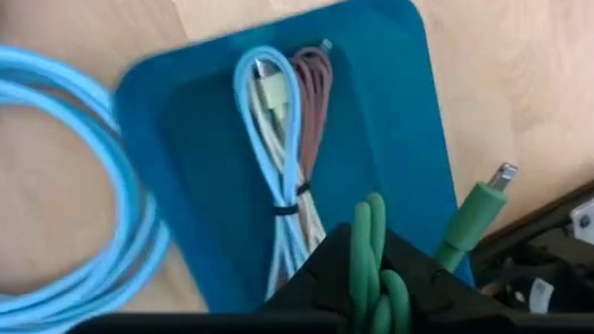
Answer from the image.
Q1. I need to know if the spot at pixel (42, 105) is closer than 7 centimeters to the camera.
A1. no

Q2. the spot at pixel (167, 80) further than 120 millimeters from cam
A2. yes

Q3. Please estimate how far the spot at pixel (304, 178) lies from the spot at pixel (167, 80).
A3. 8.6 centimeters

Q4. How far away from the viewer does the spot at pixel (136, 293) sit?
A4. 19.9 centimeters

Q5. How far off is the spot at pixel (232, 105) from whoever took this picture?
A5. 20.1 centimeters

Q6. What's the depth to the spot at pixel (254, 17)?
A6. 19.6 centimeters

